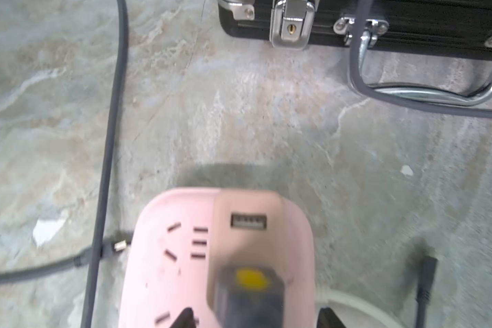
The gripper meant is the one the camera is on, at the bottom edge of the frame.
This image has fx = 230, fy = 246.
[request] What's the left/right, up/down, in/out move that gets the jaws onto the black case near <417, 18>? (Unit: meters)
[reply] 0.105 to the right; 0.114 up; 0.119 forward
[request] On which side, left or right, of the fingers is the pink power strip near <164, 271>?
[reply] left
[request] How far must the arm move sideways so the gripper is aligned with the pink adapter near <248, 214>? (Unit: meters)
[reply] 0.003 to the left
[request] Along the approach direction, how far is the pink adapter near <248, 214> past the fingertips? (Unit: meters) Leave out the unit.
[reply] 0.036
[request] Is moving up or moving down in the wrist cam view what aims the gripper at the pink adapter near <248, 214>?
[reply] up
